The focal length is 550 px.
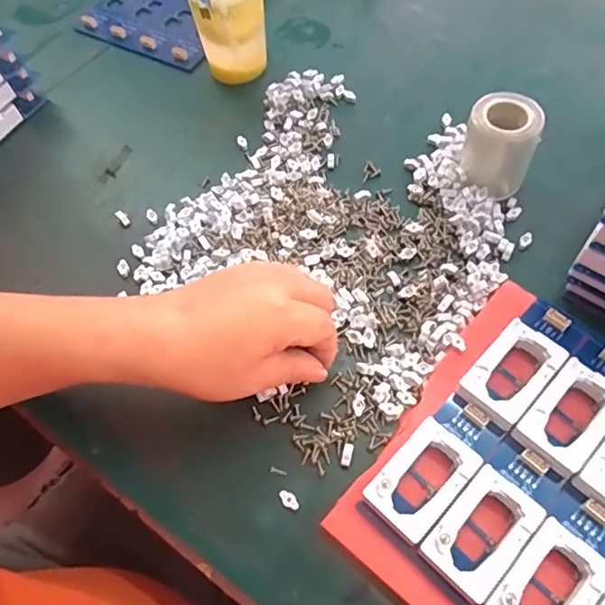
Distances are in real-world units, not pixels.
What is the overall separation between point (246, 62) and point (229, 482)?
377 millimetres

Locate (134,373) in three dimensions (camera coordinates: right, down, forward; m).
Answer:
(-0.093, 0.039, 0.301)

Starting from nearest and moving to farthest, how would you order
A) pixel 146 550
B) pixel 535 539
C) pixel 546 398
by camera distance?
pixel 535 539, pixel 546 398, pixel 146 550

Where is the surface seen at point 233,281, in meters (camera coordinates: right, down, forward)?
(-0.041, -0.012, 0.321)

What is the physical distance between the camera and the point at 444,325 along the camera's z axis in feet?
1.24

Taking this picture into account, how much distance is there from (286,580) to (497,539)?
0.400 ft

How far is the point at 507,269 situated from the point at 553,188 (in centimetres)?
9.7

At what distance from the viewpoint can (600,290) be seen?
1.202 feet

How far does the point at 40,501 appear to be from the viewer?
0.49 metres

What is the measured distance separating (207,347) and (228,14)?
1.076 feet

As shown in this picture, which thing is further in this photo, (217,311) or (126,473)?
(126,473)

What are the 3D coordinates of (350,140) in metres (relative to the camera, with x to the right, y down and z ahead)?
(0.043, -0.143, 0.481)

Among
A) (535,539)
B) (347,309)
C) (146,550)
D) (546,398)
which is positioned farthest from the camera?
(146,550)

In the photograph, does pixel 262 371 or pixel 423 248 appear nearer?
pixel 262 371

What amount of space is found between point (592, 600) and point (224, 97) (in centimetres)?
48.6

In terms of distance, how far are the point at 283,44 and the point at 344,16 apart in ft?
0.26

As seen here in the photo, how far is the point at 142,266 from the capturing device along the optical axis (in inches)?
16.79

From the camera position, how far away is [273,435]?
35.6 cm

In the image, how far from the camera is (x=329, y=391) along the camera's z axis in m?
0.37

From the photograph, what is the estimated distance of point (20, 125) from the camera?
53.4 centimetres

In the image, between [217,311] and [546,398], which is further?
[546,398]

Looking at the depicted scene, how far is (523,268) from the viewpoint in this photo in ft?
1.33

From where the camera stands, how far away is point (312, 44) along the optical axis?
1.802ft
